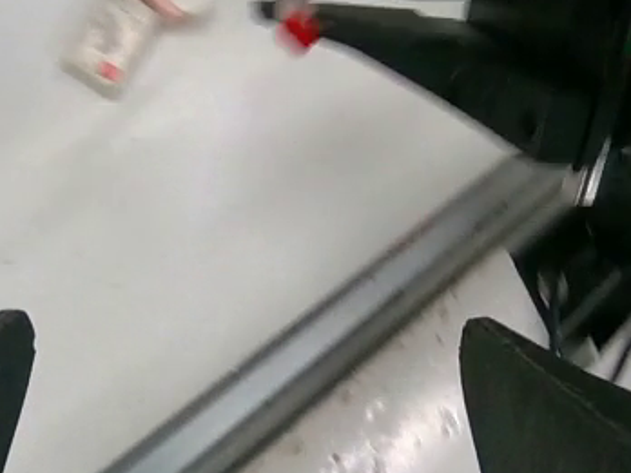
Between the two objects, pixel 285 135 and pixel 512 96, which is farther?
pixel 285 135

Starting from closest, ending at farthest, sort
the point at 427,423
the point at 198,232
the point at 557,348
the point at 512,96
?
1. the point at 512,96
2. the point at 198,232
3. the point at 427,423
4. the point at 557,348

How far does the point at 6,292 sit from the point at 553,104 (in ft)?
0.926

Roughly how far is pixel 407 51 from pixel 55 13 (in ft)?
0.776

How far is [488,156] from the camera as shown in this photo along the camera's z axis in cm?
52.6

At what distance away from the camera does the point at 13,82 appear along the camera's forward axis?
1.183 ft

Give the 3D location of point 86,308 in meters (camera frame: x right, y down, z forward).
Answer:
(-0.123, 0.039, 0.373)

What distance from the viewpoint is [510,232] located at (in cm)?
53.4

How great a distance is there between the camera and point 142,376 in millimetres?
387

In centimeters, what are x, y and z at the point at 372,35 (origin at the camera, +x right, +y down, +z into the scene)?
(1.8, -6.3, 22.5)

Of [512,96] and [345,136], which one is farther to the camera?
[345,136]

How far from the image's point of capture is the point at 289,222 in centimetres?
43.9

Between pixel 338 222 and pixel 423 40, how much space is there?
24.7 cm

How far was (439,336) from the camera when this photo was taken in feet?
1.621

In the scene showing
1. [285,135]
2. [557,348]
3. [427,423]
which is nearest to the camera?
[285,135]

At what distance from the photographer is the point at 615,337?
56.4 centimetres

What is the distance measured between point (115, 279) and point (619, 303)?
39.5cm

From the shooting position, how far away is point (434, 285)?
50.1cm

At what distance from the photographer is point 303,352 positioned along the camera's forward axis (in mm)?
447

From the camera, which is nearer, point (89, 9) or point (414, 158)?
point (89, 9)

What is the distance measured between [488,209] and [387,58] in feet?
1.073

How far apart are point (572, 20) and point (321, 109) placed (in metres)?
0.283

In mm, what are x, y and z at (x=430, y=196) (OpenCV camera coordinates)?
(79, -28, 497)
